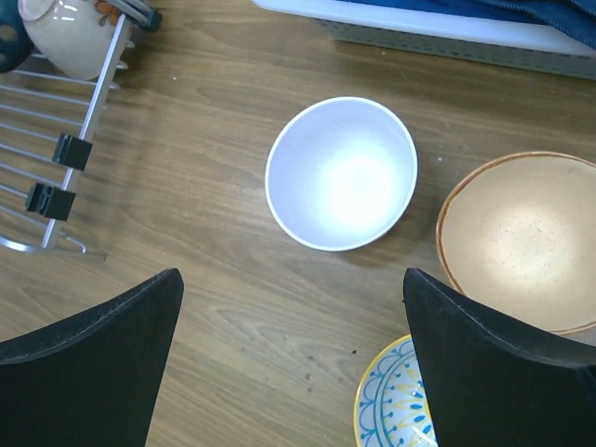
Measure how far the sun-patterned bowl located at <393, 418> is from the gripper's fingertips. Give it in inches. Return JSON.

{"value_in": 7.9}

